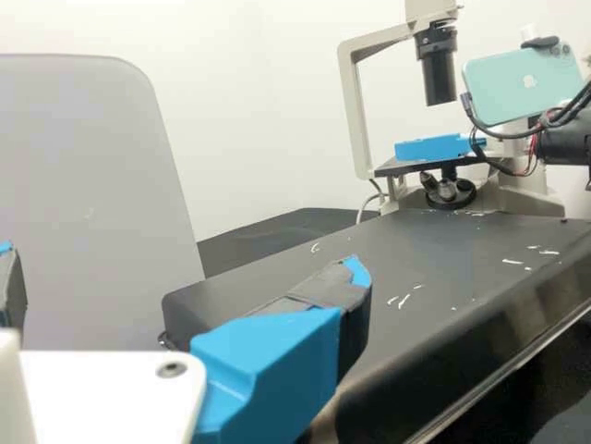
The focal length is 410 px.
<question>how far apart the surface at [464, 389] and the dark slab at [443, 268]
Tell me briefly.</question>
<answer>Approximately 11.8 cm.</answer>
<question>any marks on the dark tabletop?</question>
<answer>Small white scuffs or flecks</answer>
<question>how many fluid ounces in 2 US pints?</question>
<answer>32 fl oz</answer>
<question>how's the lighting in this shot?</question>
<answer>Bright, with a pale, washed-out wall</answer>
<question>How far away does the surface at [346, 424] sit from the point where this was shot? Tell me briefly.</question>
<answer>Approximately 20.1 cm.</answer>
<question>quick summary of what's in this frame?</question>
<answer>A wrist or gripper camera view of blue-and-black gripper fingers over a dark table, with a microscope-like instrument and a mint-green iPhone at the far end.</answer>
<question>Which lies at the greater depth: the surface at [464, 389] or the surface at [157, 265]? Tell me briefly.</question>
<answer>I'd go with the surface at [157, 265].</answer>
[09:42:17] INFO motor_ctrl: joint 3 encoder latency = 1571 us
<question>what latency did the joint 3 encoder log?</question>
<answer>1571 us</answer>
